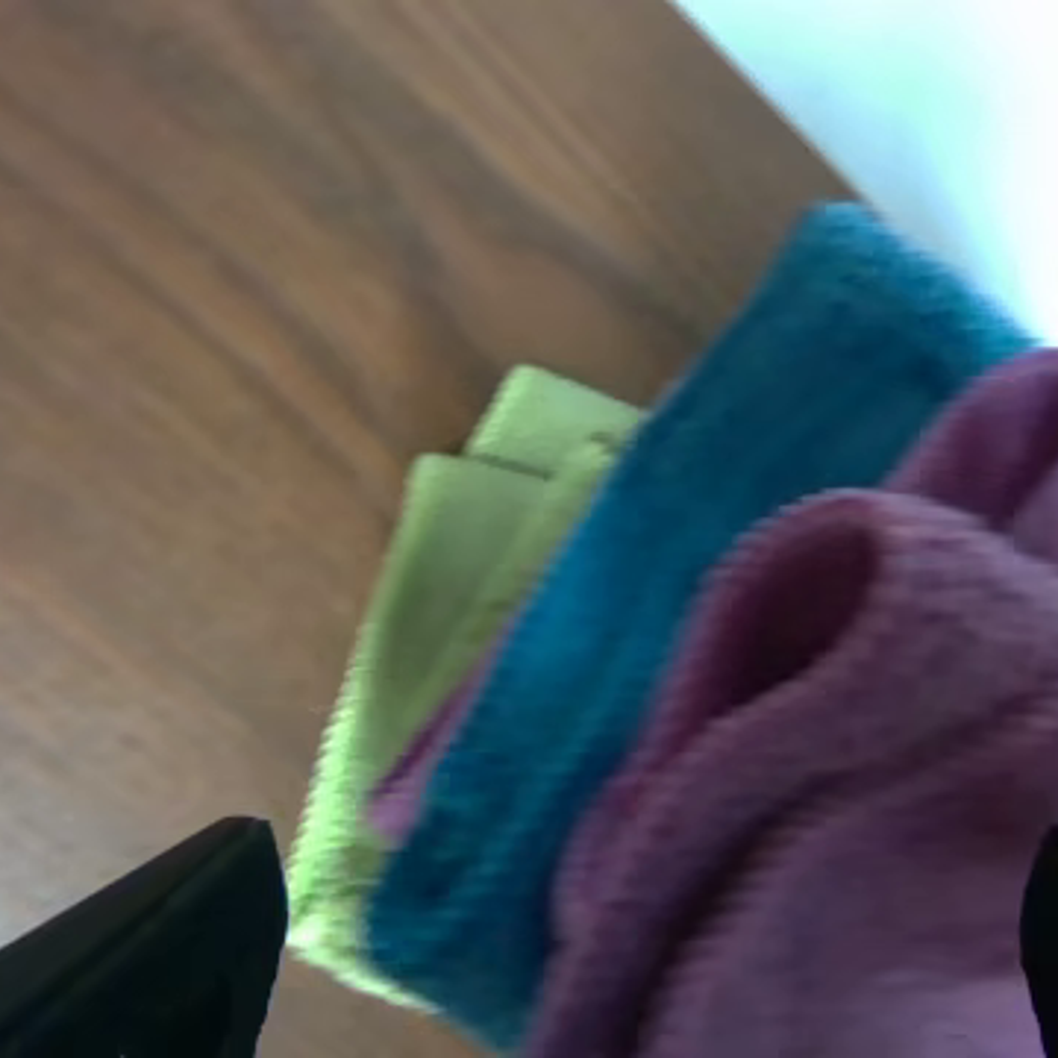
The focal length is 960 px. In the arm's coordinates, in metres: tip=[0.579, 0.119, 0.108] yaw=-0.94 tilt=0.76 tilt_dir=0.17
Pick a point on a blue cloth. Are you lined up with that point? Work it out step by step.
Blue cloth: pixel (862, 336)
Where the gripper would land if it went straight down: (623, 864)
Error right in the image ≈ 0.044 m
Error up in the image ≈ 0.072 m
Image right, in the arm's axes = (cos(yaw), sin(yaw)) = (cos(-0.94), sin(-0.94)) = (0.590, -0.808)
Image up, in the arm's axes = (-sin(yaw), cos(yaw)) = (0.808, 0.590)
Move = error right * image right + error up * image up = 0.044 * (0.590, -0.808) + 0.072 * (0.808, 0.590) = (0.084, 0.007) m
Target = tip + move = (0.579, 0.119) + (0.084, 0.007) = (0.663, 0.126) m
Distance to move = sqrt(0.084^2 + 0.007^2) = 0.084 m
Lined up (within 0.02 m)? 0.084 >= 0.02, so no
